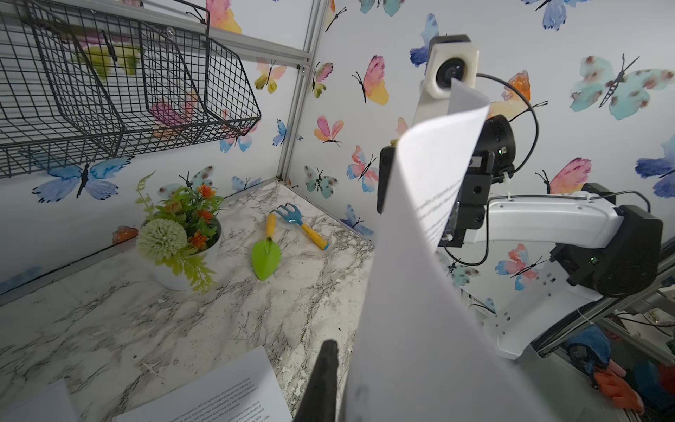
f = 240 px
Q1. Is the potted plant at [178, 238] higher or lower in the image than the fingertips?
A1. Higher

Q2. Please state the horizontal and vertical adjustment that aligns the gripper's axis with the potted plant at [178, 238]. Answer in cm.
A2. Left by 26 cm, then down by 11 cm

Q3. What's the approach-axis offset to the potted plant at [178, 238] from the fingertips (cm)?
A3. 26 cm

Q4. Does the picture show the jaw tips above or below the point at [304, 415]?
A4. Above

